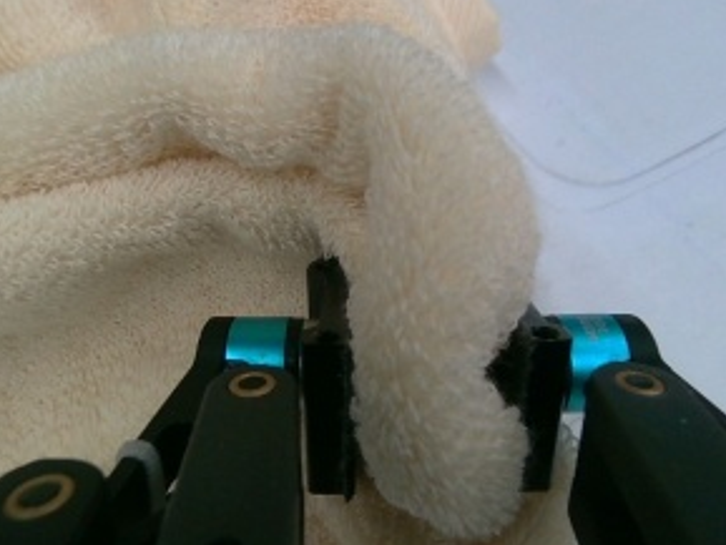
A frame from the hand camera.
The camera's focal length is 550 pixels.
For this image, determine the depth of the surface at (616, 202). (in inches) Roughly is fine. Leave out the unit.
7

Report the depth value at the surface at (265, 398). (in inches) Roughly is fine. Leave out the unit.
3

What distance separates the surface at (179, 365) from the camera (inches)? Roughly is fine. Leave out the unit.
6

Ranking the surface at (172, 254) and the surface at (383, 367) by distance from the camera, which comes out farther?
surface at (172, 254)

